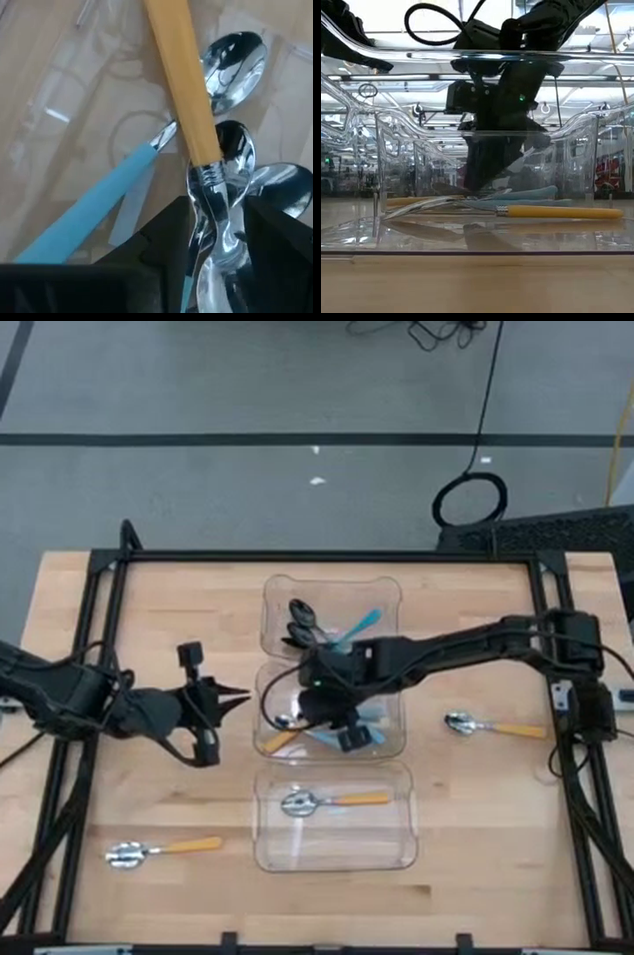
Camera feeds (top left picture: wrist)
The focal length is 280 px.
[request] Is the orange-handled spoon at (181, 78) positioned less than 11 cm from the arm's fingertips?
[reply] yes
